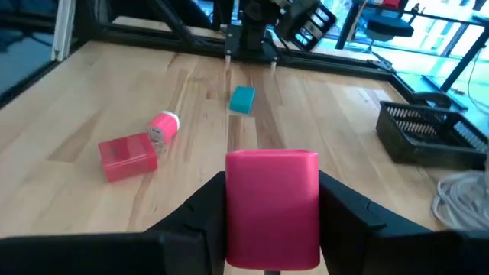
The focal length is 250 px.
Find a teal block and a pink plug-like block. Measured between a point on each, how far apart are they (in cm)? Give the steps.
Teal block: at (243, 96), depth ≈ 44.0 cm
Pink plug-like block: at (272, 176), depth ≈ 7.9 cm
Gap in the image plane ≈ 8.6 cm
Depth gap = 44.0 - 7.9 = 36.1 cm
Total distance = √(gap in the image plane² + depth gap²) = √(8.6² + 36.1²) = 37.1 cm
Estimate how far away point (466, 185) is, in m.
0.322
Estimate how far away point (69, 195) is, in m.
0.260
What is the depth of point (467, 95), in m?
2.790
